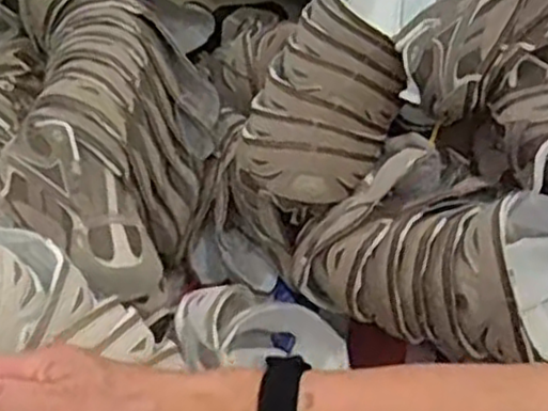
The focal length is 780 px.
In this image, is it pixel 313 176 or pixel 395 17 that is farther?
pixel 395 17

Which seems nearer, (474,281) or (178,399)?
(178,399)

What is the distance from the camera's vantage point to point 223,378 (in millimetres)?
422

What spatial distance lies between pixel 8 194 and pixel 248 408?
544mm

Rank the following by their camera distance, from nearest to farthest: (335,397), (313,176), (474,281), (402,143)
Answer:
(335,397)
(474,281)
(313,176)
(402,143)

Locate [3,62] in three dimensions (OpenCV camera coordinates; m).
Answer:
(-0.330, -0.176, 0.961)

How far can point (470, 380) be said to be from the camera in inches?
15.46

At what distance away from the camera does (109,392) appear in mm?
423

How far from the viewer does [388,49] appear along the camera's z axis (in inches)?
34.85

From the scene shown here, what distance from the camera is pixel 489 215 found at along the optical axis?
81.2 cm

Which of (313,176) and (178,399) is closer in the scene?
(178,399)

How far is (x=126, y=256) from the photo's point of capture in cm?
83.8

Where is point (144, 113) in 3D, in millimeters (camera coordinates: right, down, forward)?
(-152, -109, 920)

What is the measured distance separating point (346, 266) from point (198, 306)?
0.556 ft

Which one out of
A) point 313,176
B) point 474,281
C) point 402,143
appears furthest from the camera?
point 402,143

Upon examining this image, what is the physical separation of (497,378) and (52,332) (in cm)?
44.3

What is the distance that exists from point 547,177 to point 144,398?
0.537m

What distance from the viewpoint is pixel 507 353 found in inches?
32.13

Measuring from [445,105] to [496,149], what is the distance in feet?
0.336

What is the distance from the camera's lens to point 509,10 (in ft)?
2.509

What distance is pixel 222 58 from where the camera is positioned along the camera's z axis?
1129 millimetres

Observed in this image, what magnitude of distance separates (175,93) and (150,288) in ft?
0.796

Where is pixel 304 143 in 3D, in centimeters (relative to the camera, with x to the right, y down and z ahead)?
(3.6, -7.1, 88.1)
